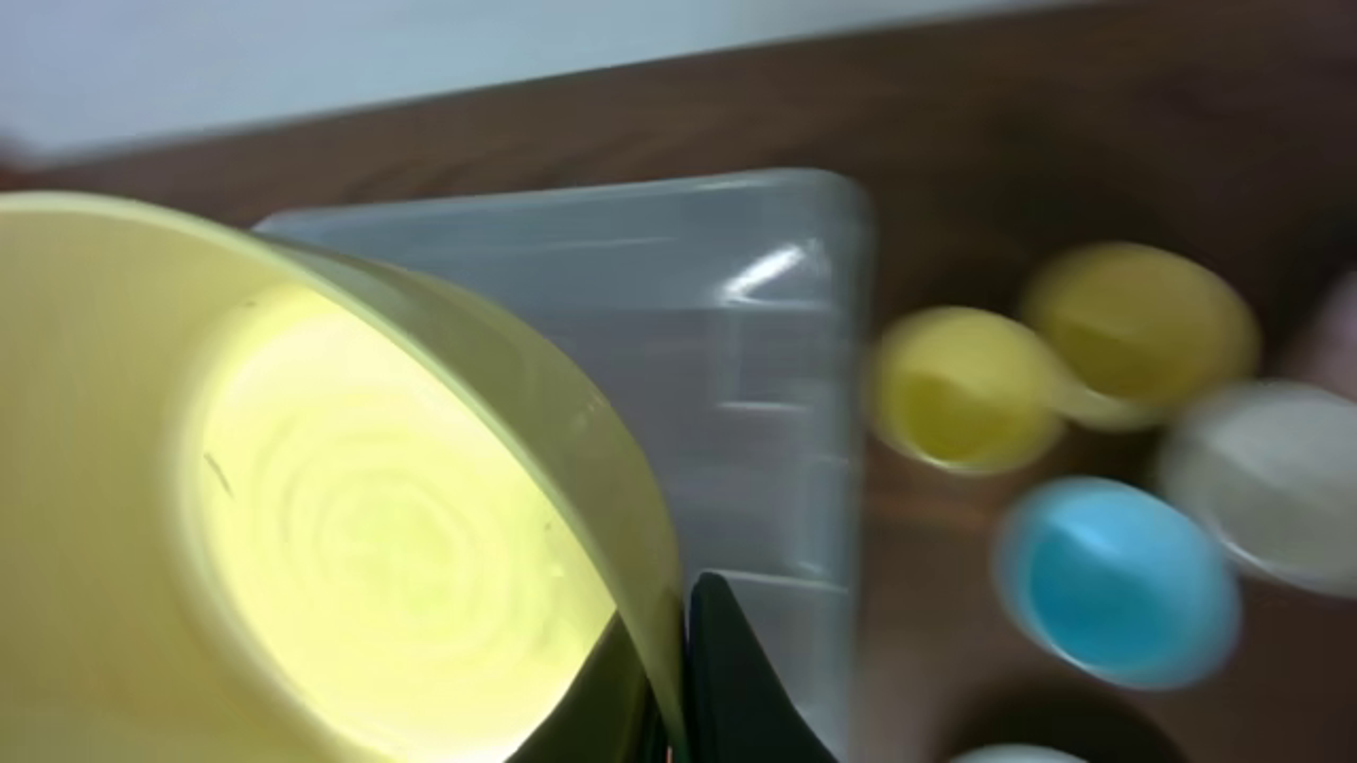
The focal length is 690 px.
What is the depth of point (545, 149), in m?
0.553
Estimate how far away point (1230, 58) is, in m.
0.402
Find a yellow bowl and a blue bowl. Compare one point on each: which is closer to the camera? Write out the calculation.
Yellow bowl: at (963, 374), depth ≈ 34.3 cm
Blue bowl: at (1118, 590), depth ≈ 29.3 cm
Compare the depths: 29.3 < 34.3
Answer: blue bowl
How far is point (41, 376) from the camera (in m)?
0.110
